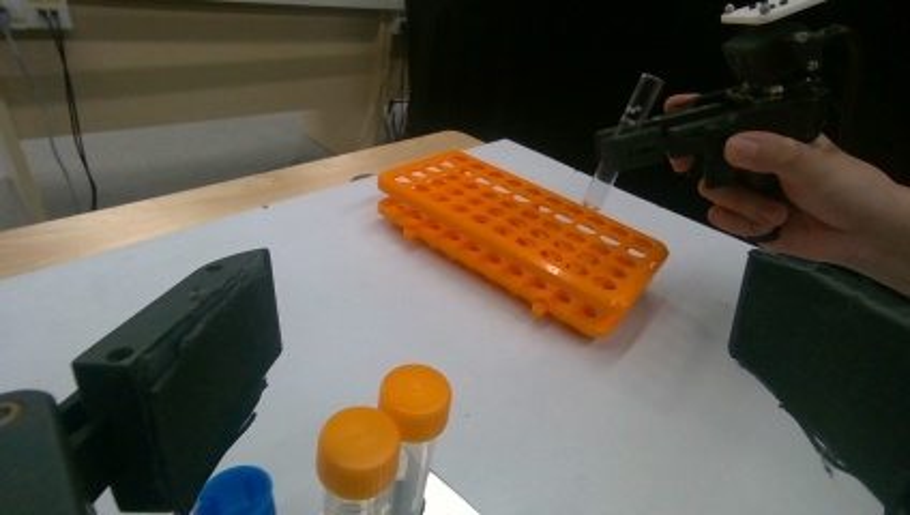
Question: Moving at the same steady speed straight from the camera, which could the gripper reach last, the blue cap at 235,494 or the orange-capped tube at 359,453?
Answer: the blue cap

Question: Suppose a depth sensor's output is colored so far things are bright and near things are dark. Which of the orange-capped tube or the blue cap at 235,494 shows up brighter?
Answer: the blue cap

